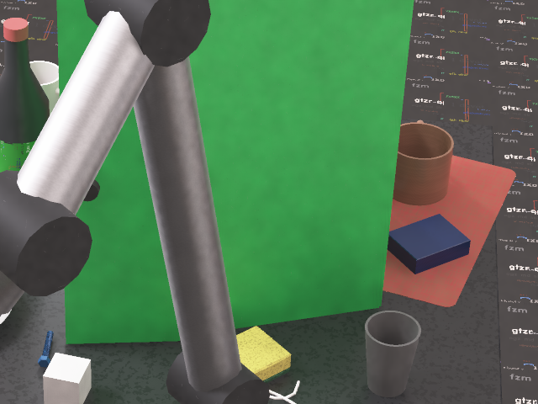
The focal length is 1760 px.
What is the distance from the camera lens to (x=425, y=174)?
93.33 inches

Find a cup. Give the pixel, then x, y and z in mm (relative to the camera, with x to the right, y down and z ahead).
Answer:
[390,351], at (140, 172, 2028)

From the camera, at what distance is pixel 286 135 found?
6.627 ft

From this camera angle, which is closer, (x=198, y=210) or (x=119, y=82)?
(x=119, y=82)

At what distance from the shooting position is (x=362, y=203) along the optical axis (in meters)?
2.110

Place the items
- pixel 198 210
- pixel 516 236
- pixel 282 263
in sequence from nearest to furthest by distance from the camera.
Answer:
pixel 198 210, pixel 282 263, pixel 516 236

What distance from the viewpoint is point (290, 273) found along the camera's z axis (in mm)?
2143

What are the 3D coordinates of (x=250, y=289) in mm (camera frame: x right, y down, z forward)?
(-23, 107, 2140)

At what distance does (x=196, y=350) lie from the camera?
1831 millimetres

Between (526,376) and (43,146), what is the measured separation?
2119 mm

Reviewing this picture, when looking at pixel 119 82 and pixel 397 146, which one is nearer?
pixel 119 82

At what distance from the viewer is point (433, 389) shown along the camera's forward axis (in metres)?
2.096

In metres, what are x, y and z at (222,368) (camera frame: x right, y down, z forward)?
(-0.049, 0.175, 1.851)

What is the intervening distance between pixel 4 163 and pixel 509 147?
6.869 feet

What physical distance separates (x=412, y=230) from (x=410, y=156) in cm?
17.8

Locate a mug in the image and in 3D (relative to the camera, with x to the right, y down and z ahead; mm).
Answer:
(422,164), at (206, -50, 2360)

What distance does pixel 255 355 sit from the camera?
2.089m

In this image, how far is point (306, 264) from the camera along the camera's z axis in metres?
2.141

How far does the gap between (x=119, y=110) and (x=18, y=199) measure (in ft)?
0.394
